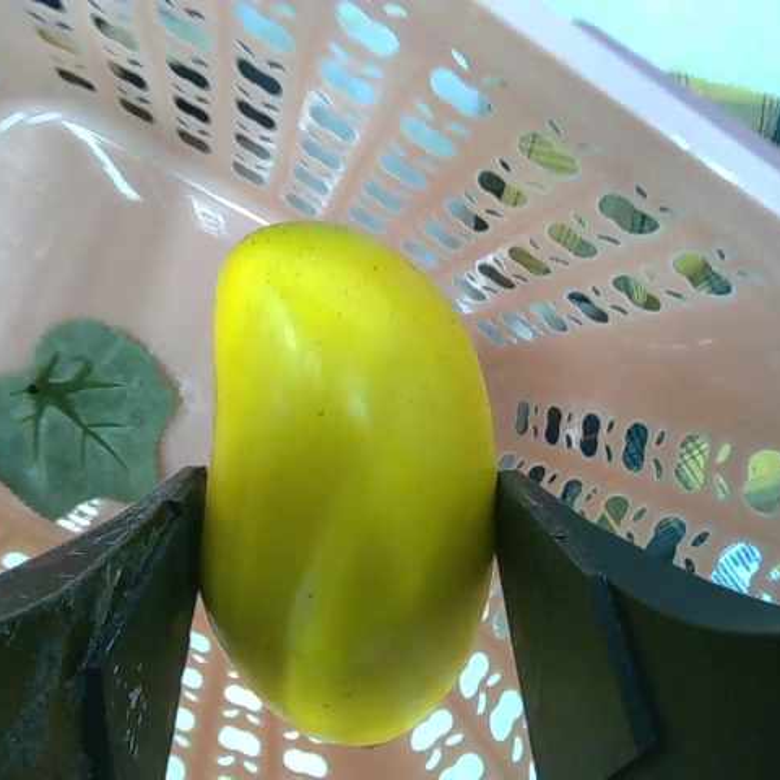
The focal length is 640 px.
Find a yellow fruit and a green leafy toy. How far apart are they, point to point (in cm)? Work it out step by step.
Yellow fruit: at (346, 543), depth ≈ 11.1 cm
Green leafy toy: at (69, 429), depth ≈ 24.6 cm
Offset across the image ≈ 11.4 cm
Depth offset = 24.6 - 11.1 = 13.5 cm
Distance = sqrt(offset across the image^2 + depth offset^2) = sqrt(11.4^2 + 13.5^2) = 17.7 cm
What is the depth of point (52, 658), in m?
0.067
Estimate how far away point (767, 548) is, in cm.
14.2
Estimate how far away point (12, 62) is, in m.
0.202
